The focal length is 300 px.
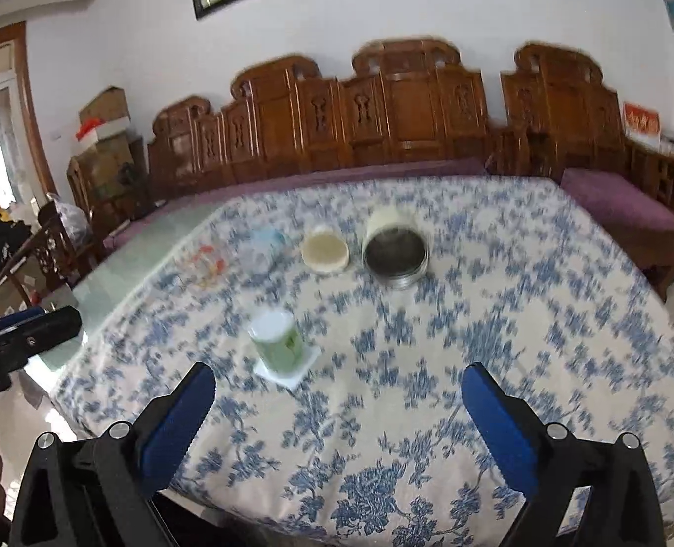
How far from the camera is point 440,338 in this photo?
325mm

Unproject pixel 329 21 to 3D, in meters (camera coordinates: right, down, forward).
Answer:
(-0.039, -1.295, 1.162)

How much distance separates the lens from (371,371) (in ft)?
1.001

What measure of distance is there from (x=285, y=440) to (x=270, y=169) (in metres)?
1.527

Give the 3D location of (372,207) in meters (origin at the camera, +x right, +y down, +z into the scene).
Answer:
(0.080, -0.151, 0.679)

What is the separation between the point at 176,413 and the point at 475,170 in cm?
131.9

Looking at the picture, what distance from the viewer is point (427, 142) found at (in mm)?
1295

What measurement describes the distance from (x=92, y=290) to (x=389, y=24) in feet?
5.386

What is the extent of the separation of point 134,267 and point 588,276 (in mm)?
983

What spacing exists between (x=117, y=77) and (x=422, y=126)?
229.3cm

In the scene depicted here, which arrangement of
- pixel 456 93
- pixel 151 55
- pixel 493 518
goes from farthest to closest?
pixel 151 55 > pixel 456 93 > pixel 493 518

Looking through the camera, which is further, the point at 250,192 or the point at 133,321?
the point at 250,192

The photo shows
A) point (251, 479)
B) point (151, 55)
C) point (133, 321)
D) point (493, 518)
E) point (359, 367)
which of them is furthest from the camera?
point (151, 55)

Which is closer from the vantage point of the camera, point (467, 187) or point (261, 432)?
point (261, 432)

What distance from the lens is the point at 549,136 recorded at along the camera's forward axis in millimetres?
711

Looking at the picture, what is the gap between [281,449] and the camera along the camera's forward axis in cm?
24.4

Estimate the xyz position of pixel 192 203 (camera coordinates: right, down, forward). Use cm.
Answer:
(-81.6, -39.9, 155.5)

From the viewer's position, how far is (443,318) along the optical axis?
349mm

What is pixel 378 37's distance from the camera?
3.815 ft

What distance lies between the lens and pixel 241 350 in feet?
1.197

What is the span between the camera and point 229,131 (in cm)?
155.5

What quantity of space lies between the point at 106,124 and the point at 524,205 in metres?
2.332
